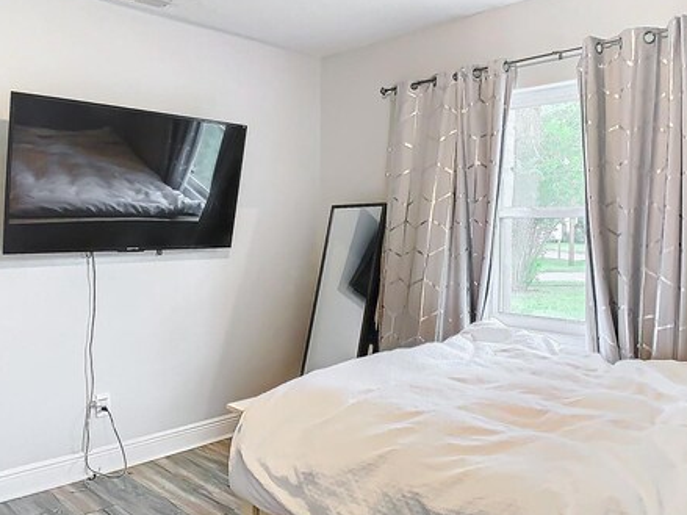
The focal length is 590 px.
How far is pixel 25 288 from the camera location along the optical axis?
2.91 m

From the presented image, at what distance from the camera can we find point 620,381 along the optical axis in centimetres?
207

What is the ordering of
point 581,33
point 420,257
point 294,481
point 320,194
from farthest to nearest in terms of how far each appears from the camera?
point 320,194
point 420,257
point 581,33
point 294,481

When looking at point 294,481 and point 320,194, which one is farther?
point 320,194

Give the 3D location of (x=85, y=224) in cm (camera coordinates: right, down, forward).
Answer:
(-126, -16, 292)

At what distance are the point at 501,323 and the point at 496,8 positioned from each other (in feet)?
5.46

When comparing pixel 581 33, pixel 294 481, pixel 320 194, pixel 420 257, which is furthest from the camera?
pixel 320 194

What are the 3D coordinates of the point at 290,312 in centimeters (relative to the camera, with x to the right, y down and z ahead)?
(-36, 38, 407)

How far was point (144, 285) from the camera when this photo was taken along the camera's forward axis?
3326 millimetres

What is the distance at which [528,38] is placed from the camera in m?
3.01

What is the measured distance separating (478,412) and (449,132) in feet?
5.98

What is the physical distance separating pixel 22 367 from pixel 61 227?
28.1 inches

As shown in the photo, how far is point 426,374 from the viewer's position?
2.27m

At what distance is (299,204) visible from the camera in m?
4.09

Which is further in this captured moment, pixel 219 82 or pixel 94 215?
pixel 219 82

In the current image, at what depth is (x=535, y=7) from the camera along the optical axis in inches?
117

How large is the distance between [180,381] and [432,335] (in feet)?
4.96

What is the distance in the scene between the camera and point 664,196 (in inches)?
95.7

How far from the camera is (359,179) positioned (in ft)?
12.8

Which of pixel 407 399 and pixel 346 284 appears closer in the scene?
pixel 407 399

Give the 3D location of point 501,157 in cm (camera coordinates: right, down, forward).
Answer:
(82, -52, 302)

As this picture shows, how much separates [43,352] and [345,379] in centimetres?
171

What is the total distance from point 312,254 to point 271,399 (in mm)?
2165
